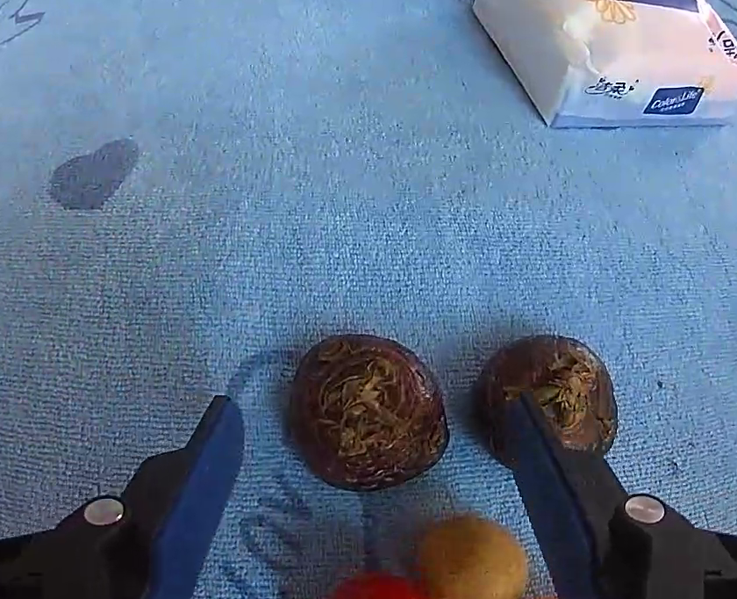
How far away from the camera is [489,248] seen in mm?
173

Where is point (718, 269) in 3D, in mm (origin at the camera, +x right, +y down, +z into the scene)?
(138, -10, 181)

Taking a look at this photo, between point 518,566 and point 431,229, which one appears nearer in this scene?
point 518,566

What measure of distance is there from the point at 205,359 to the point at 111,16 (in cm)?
18.7

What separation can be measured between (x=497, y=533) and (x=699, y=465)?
8.1 cm

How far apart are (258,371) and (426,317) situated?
51 mm

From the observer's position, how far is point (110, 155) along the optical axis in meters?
0.172

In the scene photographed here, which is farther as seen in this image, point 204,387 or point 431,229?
point 431,229

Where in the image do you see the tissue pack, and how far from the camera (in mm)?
(617,46), 182 mm

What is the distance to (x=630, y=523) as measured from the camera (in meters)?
0.071

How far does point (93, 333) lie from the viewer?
14.1 centimetres

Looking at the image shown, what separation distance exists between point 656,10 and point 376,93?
0.434ft

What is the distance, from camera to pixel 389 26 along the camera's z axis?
8.95 inches

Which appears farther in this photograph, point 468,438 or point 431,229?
point 431,229

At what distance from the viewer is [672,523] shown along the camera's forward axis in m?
0.069

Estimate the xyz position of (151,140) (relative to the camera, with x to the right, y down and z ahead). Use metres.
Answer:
(-0.079, -0.056, 0.178)

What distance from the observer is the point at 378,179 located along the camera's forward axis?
18.2 centimetres

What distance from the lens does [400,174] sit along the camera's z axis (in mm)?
184
